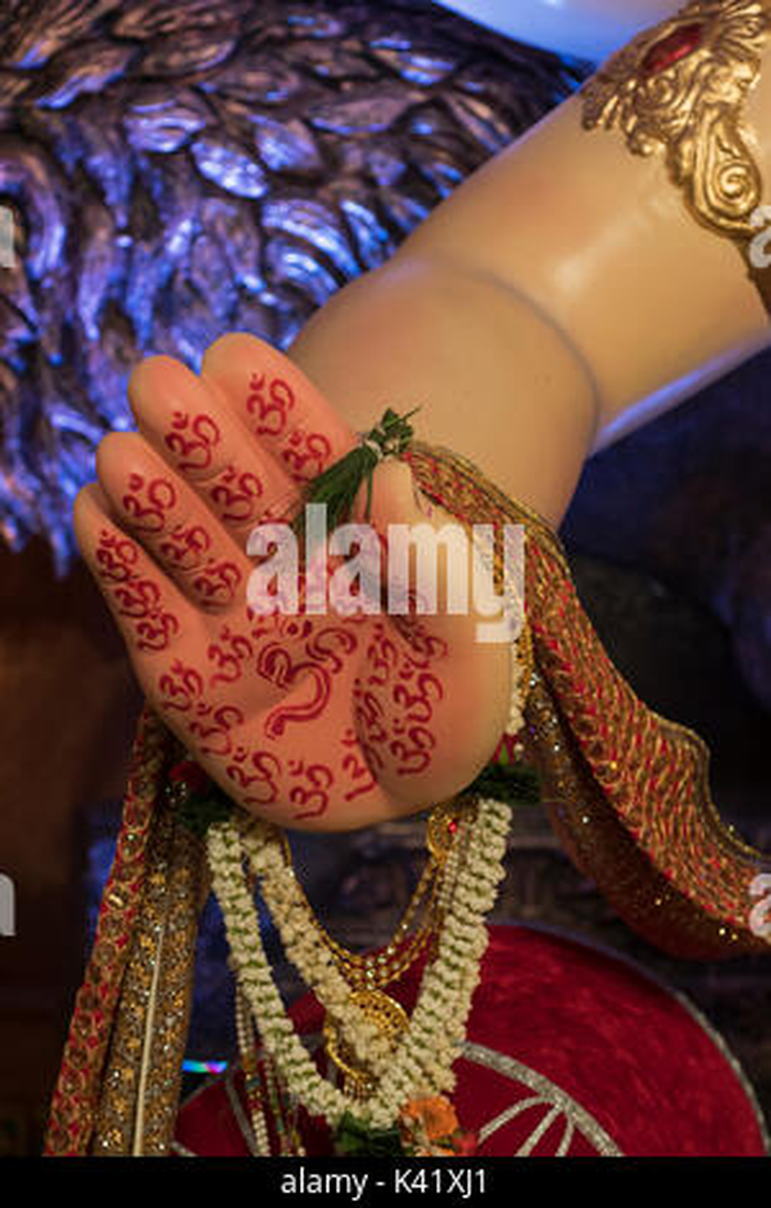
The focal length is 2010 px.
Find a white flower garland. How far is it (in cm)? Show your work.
Position in the image: (332, 988)
Endpoints: (296, 1101), (512, 587)
Span in pixels = √((512 - 296)² + (1101 - 587)²) = 558 px
Actual span ≈ 34.3 cm
Distance from the camera = focal length × actual span / span in pixels = 2010 × 34.3 / 558 = 123.6 cm
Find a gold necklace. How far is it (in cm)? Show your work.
Position in the image: (394, 952)
Endpoints: (345, 1088), (451, 803)
Span in pixels = √((451 - 345)² + (1088 - 803)²) = 304 px
Actual span ≈ 19.3 cm
Distance from the camera = focal length × actual span / span in pixels = 2010 × 19.3 / 304 = 127.6 cm
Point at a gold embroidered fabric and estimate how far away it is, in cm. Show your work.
Position in the image: (155, 1003)
Endpoints: (129, 1152), (168, 805)
Span in pixels = √((168 - 129)² + (1152 - 805)²) = 349 px
Actual span ≈ 22.1 cm
Distance from the camera = focal length × actual span / span in pixels = 2010 × 22.1 / 349 = 127.3 cm
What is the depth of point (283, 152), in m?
1.65
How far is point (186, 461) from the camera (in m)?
1.10
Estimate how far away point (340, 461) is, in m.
1.12
